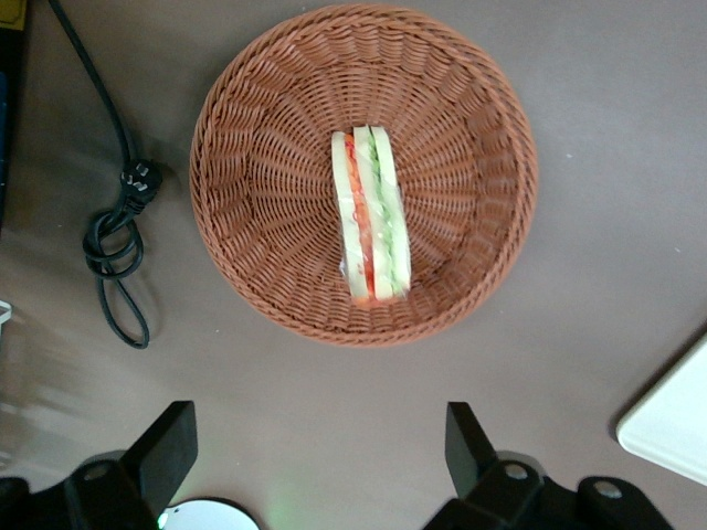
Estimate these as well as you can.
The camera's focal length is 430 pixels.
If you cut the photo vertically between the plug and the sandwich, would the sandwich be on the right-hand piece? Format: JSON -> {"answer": "yes"}
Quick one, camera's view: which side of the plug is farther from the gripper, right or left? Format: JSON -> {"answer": "left"}
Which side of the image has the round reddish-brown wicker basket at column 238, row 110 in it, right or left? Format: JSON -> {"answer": "left"}
